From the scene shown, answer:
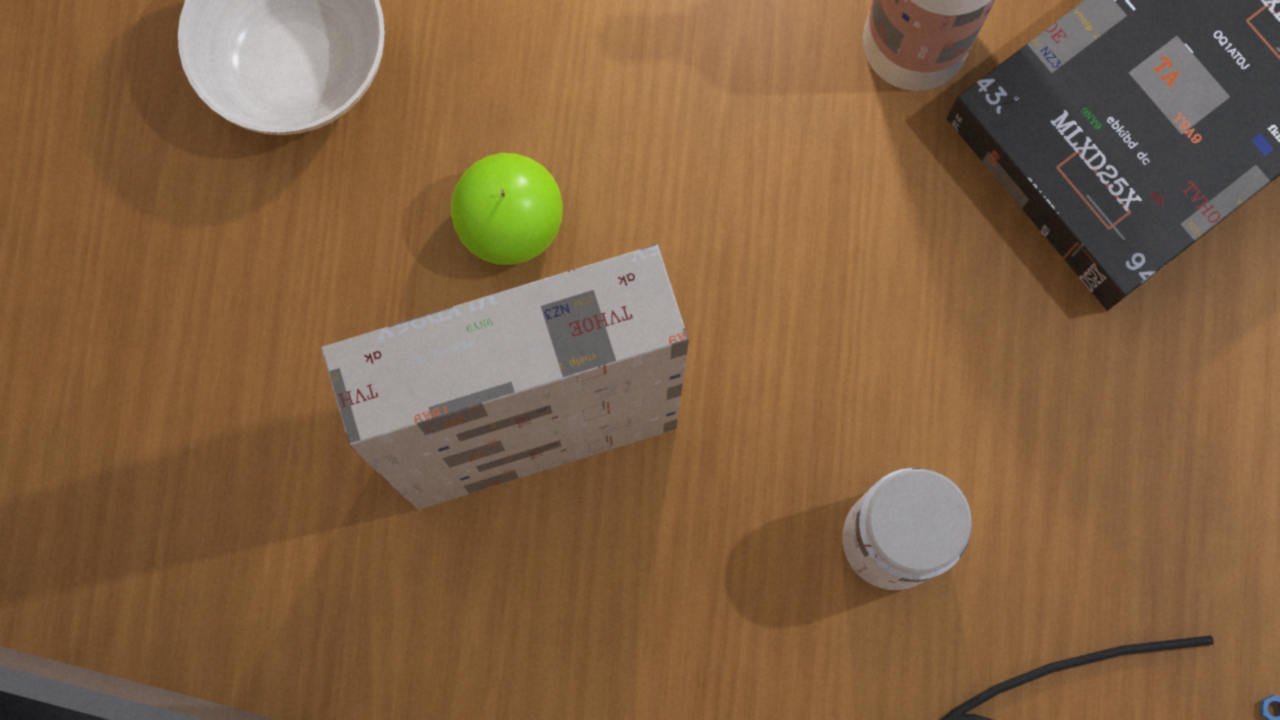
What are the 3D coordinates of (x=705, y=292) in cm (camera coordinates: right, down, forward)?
(4.6, -4.7, 134.2)

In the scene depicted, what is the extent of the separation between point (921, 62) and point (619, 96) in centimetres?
21.4

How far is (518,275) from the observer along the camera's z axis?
1344mm

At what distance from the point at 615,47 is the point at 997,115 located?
0.900 feet

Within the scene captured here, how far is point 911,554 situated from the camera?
3.877 feet

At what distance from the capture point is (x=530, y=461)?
125.6 cm

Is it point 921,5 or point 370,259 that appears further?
point 370,259

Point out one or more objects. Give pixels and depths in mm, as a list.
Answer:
- box (515, 379): 1005 mm
- nut (1265, 707): 1283 mm

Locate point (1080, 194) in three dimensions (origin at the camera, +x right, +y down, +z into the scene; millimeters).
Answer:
(298, -112, 1303)

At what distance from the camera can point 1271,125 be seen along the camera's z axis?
4.303 ft

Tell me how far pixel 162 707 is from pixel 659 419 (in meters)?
0.364

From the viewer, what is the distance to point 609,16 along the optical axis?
1379 mm

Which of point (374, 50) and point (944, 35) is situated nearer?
point (944, 35)

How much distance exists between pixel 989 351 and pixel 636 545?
0.279 metres

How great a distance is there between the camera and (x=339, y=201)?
4.440 feet

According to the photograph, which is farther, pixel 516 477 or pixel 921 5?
pixel 516 477

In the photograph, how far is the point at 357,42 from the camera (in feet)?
4.466

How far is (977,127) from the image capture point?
1.322m
